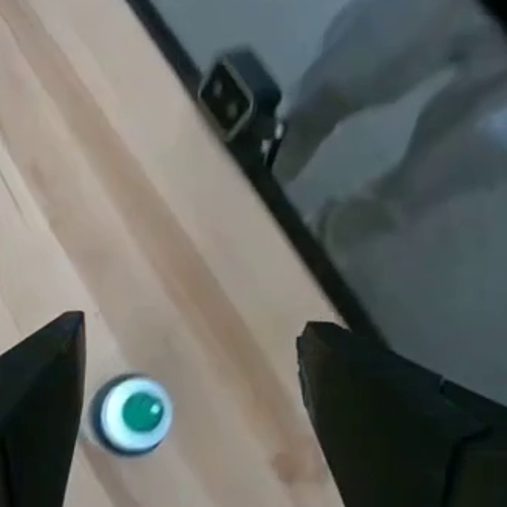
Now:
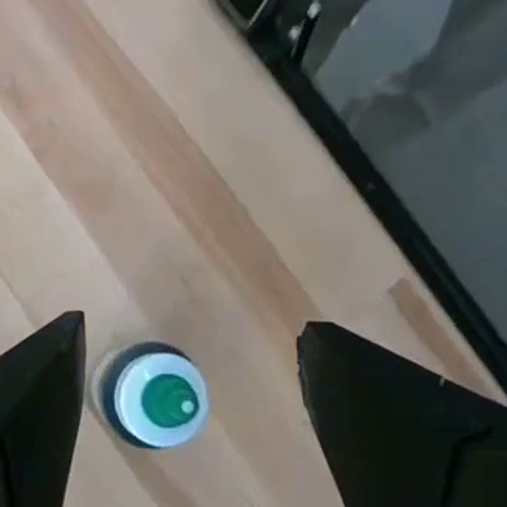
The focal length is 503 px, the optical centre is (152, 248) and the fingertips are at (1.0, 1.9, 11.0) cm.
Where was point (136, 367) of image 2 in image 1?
[120, 388]
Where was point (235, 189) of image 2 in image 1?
[212, 267]
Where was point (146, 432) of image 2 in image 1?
[122, 436]
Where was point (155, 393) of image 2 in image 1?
[132, 406]
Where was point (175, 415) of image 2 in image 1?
[146, 422]
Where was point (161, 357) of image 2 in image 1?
[139, 382]
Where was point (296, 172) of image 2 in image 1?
[264, 259]
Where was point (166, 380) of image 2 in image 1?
[142, 396]
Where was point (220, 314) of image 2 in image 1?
[190, 364]
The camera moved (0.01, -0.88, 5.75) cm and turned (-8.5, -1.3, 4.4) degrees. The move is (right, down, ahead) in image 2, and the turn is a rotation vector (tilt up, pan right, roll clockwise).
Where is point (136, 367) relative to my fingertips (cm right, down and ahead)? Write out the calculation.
In image 1: (120, 388)
Lens distortion: small
Without the rotation = (120, 388) rotated by (8.5, 1.3, -4.4) degrees = (140, 312)
Parallax in y = 312 - 367 = -55 px
Pixels from centre = 312 - 248 = 64 px
Depth = (focal length * move down - pixels from centre * move ahead) / parallax = (503 * (-0.88) - 64 * 5.75) / (-55) = (-442.64 - 368) / (-55) = -810.64 / (-55) = 14.7 cm
Right of the camera = (x - centre x) * depth / focal length = (136 - 152) * 14.7 / 503 = -0.5 cm
Down from the camera = (y - centre y) * depth / focal length = (367 - 248) * 14.7 / 503 = 3.5 cm
From the fingertips = (right, down, depth) - fingertips = (-0.5, 3.5, 14.7) - (1.0, 1.9, 11.0) = (-1.5, 1.6, 3.7) cm
If I closed now, would that point be between the fingertips? no
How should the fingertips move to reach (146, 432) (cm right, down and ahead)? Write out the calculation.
In image 1: (122, 436)
Lens distortion: small
Without the rotation = (122, 436) rotated by (8.5, 1.3, -4.4) degrees = (146, 356)
Parallax in y = 356 - 432 = -76 px
Pixels from centre = 356 - 248 = 108 px
Depth = (focal length * move down - pixels from centre * move ahead) / parallax = (503 * (-0.88) - 108 * 5.75) / (-76) = (-442.64 - 621) / (-76) = -1063.64 / (-76) = 14.0 cm
Right of the camera = (x - centre x) * depth / focal length = (146 - 152) * 14.0 / 503 = -0.2 cm
Down from the camera = (y - centre y) * depth / focal length = (432 - 248) * 14.0 / 503 = 5.1 cm
From the fingertips = (right, down, depth) - fingertips = (-0.2, 5.1, 14.0) - (1.0, 1.9, 11.0) = (-1.2, 3.2, 3.0) cm
If I closed now, would that point be between the fingertips? no
